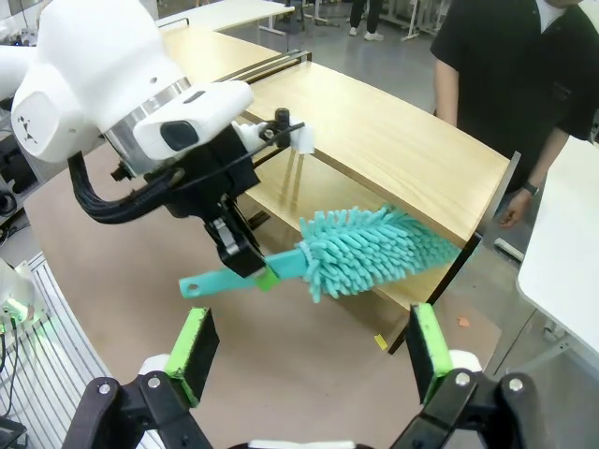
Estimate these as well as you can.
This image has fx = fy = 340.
Please compare the surface at column 398, row 36 and the person near column 510, row 65 and say which is nearer to the camera.
Answer:
the person near column 510, row 65
Depth estimate for the shelves near column 393, row 140, please.
Answer:
16.7 inches
Now determine: the duster near column 369, row 248 or the surface at column 243, row 172, which is farther from the camera?
Answer:
the duster near column 369, row 248
So how far away from us is the surface at column 22, row 325 in this picture?
Answer:
26.7 inches
What is the true 3D distance from the surface at column 22, row 325 to the shelves near column 393, row 140?
Answer:
39.2 inches
the surface at column 28, row 174 vs the surface at column 429, row 352, which is further away
Answer:
the surface at column 28, row 174
what is the distance from camera to the surface at column 262, row 434 minus the distance to the surface at column 241, row 232
Answer:
7.5 inches
